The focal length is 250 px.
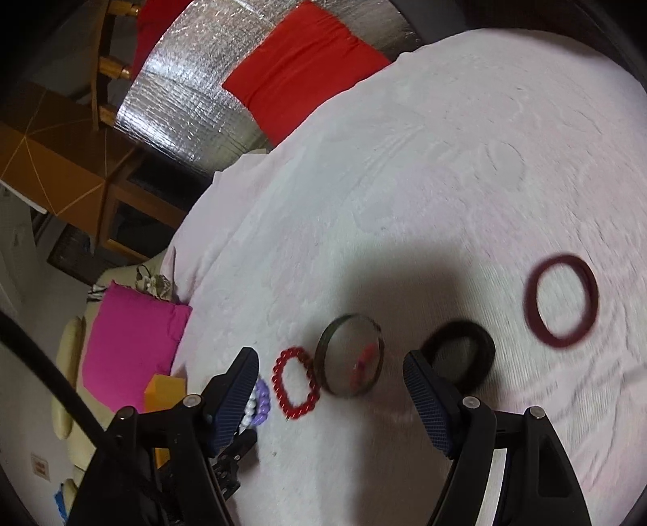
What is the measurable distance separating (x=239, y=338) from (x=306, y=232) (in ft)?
0.53

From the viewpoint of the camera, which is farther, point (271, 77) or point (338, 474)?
point (271, 77)

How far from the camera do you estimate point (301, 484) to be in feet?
0.52

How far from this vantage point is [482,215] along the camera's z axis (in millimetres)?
144

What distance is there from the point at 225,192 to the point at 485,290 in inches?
22.29

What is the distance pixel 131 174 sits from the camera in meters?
0.67

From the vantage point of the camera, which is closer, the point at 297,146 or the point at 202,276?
the point at 297,146

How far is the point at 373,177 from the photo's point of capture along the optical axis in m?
0.23

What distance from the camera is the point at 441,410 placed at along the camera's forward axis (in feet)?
0.24

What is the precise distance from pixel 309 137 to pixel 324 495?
524mm

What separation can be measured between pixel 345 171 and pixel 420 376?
0.25 meters

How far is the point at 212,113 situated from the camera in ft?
2.23

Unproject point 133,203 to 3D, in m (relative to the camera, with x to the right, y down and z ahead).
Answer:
(-0.742, -0.311, 0.701)

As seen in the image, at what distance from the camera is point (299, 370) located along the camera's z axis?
8.37 inches

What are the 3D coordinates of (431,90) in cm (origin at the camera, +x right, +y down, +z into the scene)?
(13.5, -25.1, 22.8)

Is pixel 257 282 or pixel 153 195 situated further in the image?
pixel 153 195

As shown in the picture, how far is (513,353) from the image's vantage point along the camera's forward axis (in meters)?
0.10

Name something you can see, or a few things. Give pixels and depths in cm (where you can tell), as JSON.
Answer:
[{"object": "metal bangle", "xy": [349, 356]}, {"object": "red bead bracelet", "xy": [294, 384]}, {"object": "black scrunchie", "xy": [461, 356], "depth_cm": 12.5}, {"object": "maroon ring", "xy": [562, 302]}]
